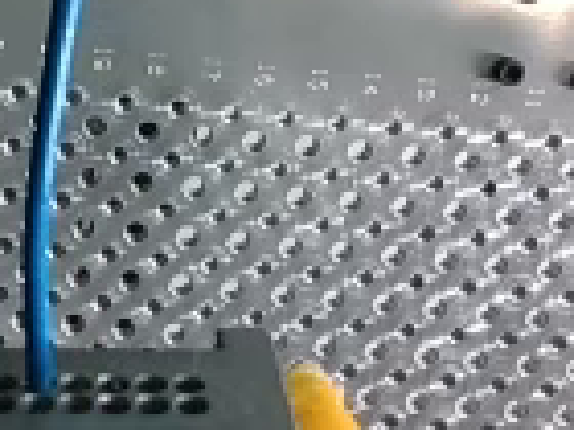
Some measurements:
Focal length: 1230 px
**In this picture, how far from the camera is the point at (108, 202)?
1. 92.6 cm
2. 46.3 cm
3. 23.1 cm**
2

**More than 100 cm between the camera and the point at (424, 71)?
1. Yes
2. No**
2

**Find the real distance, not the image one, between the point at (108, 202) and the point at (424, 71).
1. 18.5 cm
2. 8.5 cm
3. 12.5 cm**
3

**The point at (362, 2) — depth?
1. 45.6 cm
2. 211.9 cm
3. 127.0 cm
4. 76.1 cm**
1

